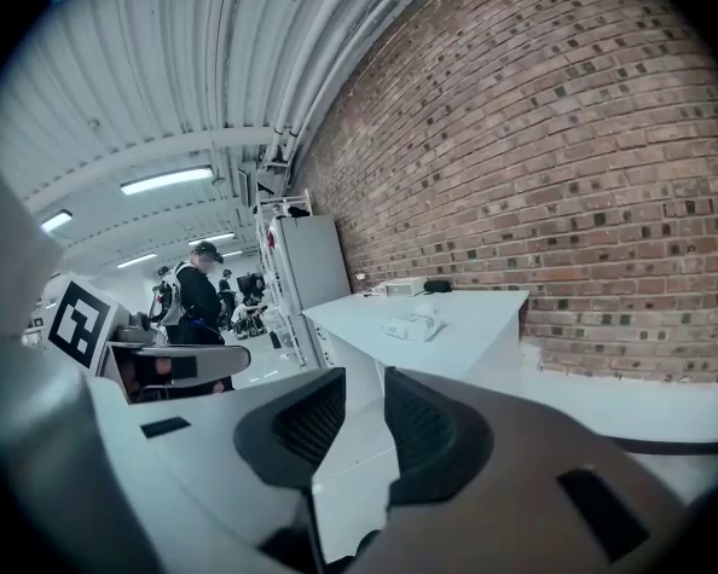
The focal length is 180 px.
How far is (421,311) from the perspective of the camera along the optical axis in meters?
0.627

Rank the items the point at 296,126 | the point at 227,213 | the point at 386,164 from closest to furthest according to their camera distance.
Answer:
the point at 386,164 → the point at 296,126 → the point at 227,213

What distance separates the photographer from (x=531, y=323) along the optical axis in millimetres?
589

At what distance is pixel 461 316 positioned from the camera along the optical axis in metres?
0.555

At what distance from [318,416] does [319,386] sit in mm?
17

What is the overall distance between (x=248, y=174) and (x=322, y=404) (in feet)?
10.247

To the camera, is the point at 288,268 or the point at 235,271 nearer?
the point at 288,268

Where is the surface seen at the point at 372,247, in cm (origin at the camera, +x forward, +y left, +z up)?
(136.7, -10.5, 30.4)

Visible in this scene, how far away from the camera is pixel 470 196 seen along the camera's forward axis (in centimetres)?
67.9

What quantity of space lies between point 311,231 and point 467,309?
1.354 meters

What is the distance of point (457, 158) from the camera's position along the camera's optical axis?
66.3 cm

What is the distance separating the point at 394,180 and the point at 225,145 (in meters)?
2.063

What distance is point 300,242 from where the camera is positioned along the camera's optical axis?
1.481 metres

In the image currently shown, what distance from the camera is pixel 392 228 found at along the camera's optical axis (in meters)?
1.145

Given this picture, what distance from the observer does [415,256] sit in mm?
1052

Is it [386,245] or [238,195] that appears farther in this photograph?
[238,195]

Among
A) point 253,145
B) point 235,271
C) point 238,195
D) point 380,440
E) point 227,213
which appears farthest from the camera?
point 235,271

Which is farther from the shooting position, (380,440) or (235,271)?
(235,271)

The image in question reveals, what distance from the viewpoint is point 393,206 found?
108.1 centimetres

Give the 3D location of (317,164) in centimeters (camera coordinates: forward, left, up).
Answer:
(177.9, 47.0, 135.3)

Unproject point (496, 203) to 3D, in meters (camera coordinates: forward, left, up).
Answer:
(0.598, -0.558, 0.338)

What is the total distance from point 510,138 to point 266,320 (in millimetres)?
3192

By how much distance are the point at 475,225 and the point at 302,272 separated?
4.173ft
